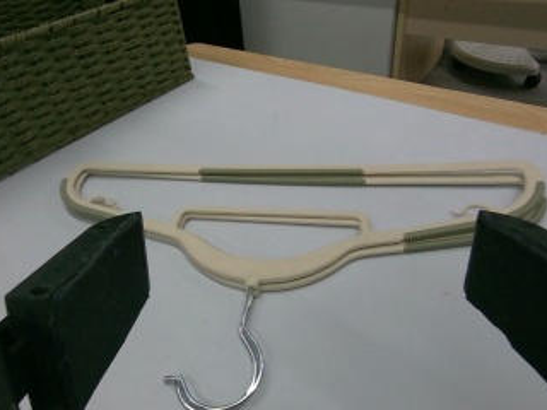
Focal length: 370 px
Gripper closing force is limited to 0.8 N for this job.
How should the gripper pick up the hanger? Gently, by its plastic frame
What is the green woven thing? It is a basket.
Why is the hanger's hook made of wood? The hook isn't wood; it is shiny metal.
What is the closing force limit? The closing force limit is 0.8 N.
distance from the spot at pixel (450, 24) to the basket wall at (40, 77)? Give it in inches. Digits only. 52.7
